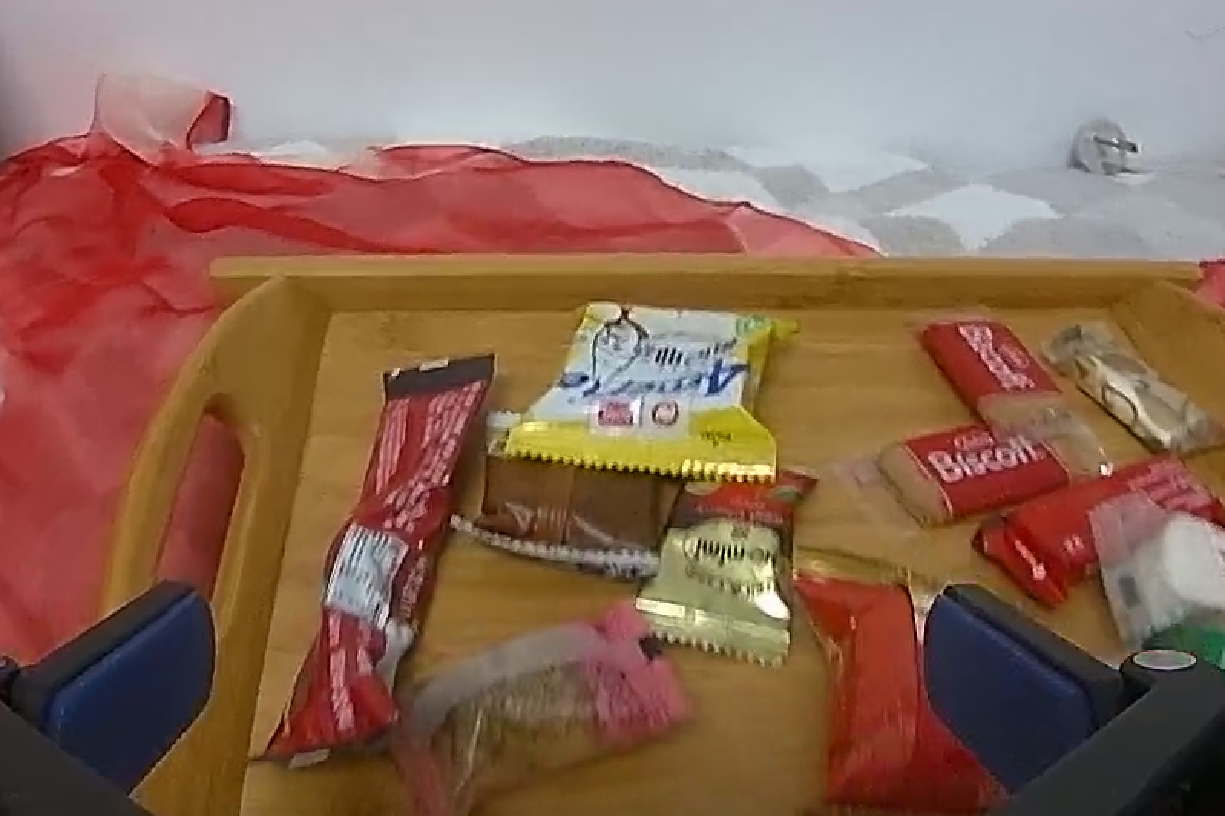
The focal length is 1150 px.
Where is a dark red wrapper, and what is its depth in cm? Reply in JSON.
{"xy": [374, 585], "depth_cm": 27.0}
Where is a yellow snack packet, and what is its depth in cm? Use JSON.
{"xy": [656, 391], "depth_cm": 32.7}
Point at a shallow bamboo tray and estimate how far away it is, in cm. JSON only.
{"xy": [699, 813], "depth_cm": 23.8}
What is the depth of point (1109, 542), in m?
0.28
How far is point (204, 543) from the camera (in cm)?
28.6
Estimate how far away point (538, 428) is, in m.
0.32
